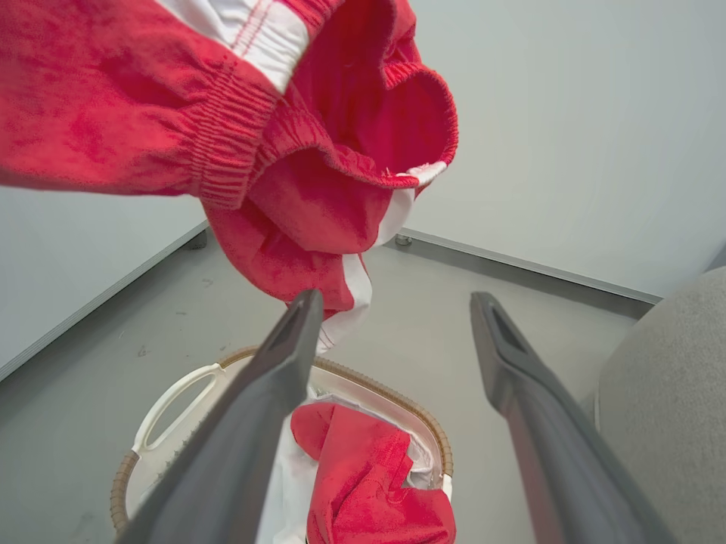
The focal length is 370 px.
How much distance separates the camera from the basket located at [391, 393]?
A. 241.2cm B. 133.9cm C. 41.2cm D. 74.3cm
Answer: C.
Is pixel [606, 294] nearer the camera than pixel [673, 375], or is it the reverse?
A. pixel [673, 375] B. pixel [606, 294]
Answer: A.
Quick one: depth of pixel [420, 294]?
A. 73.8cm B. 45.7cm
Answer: A.
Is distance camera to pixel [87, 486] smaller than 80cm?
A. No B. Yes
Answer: B.
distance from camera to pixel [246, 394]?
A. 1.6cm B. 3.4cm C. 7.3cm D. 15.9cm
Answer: C.
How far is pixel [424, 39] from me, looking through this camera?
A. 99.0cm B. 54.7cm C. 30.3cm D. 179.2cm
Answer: B.
